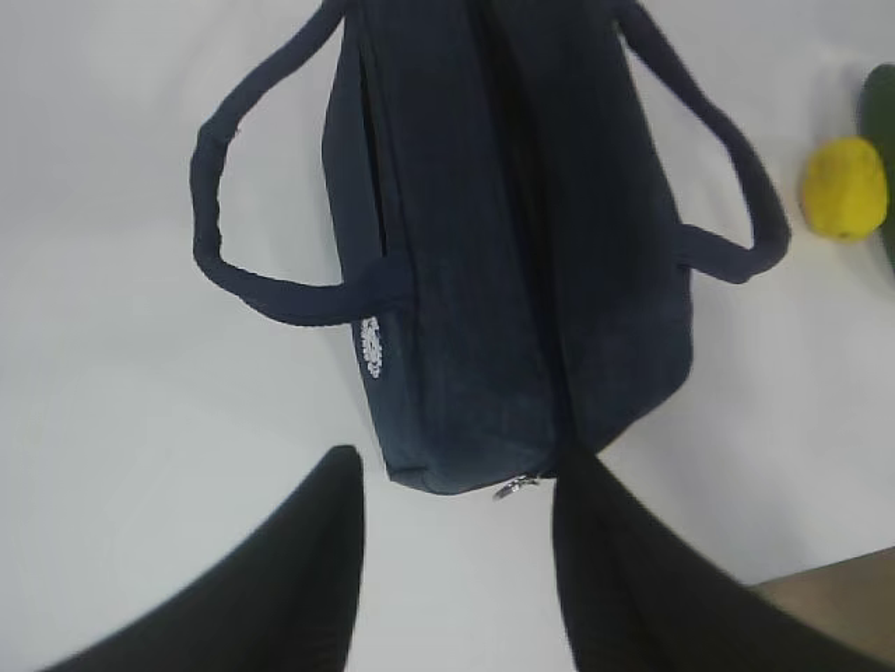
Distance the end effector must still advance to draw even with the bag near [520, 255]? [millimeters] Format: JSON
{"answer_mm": 144}
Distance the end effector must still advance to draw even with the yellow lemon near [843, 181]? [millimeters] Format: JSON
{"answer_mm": 348}
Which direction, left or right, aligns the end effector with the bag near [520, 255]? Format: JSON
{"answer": "right"}
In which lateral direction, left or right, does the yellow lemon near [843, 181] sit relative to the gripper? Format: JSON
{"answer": "right"}
